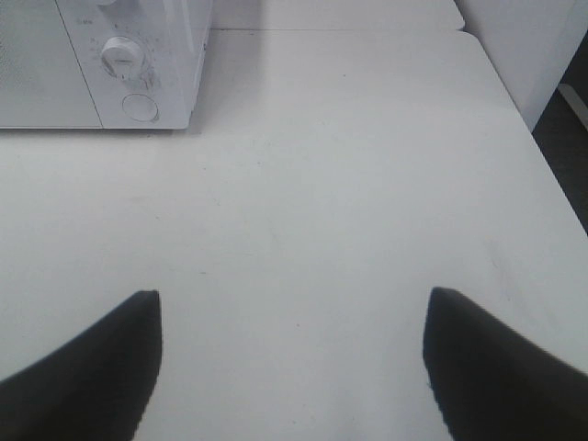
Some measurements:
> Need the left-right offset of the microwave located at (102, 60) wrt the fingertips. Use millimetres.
169 millimetres left
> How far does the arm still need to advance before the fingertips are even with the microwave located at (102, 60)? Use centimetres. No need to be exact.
35 centimetres
